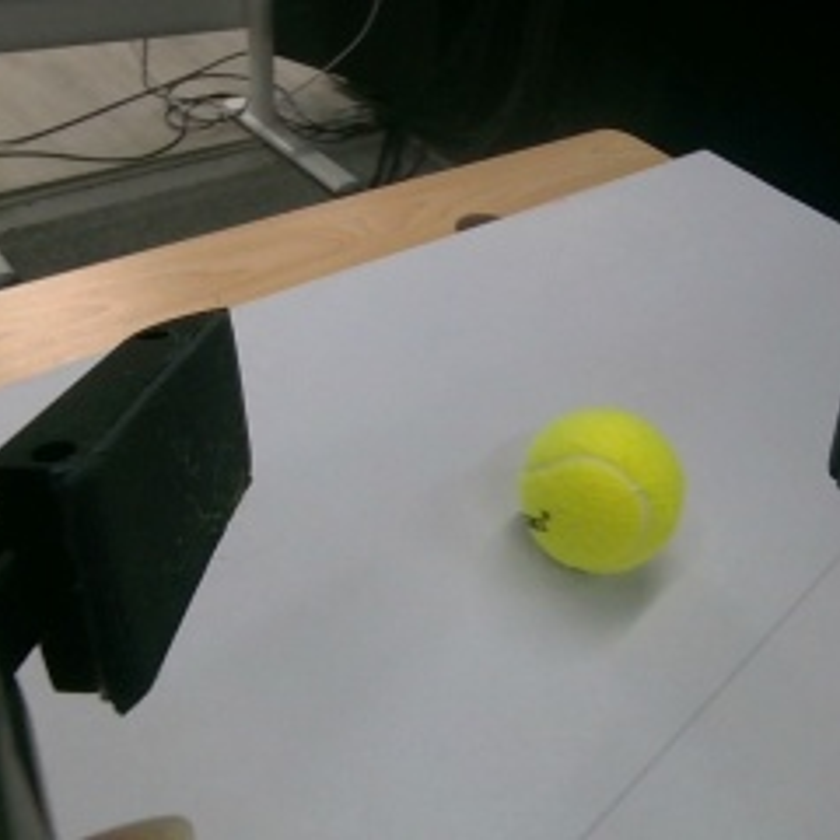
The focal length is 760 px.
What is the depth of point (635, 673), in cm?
28.8
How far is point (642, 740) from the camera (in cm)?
26.9
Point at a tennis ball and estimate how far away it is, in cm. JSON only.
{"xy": [603, 470], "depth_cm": 28.3}
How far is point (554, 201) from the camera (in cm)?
60.8
